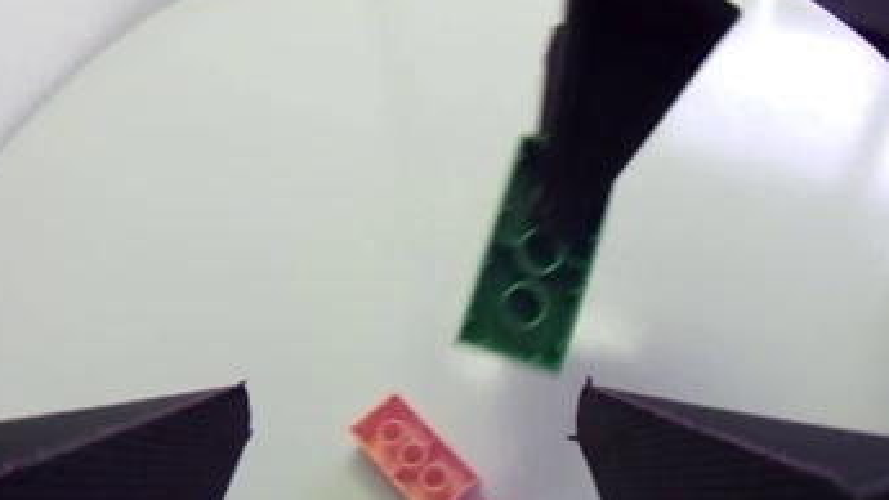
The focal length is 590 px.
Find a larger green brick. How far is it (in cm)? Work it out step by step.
Location: (534, 261)
Endpoints: (489, 238), (588, 268)
Size in pixels = sqrt((588 - 489)**2 + (268 - 238)**2) = 103 px
Real size ~ 4.1 cm
Depth = focal length * real size / size in pixels = 590 * 4.1 / 103 = 23.5 cm
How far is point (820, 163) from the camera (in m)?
0.370
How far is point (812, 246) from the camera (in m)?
0.327
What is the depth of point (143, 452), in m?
0.074
